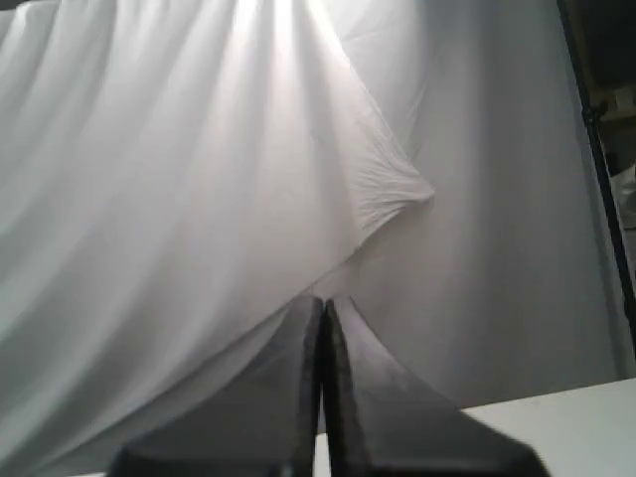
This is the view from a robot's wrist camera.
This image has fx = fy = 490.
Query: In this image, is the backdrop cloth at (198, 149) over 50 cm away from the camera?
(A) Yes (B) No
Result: A
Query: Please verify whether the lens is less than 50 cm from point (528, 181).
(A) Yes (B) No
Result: B
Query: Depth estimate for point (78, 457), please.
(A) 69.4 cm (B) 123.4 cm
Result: B
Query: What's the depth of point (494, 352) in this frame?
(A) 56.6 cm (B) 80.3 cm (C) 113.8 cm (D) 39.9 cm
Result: C
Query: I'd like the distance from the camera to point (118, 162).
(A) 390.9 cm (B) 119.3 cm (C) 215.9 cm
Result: B
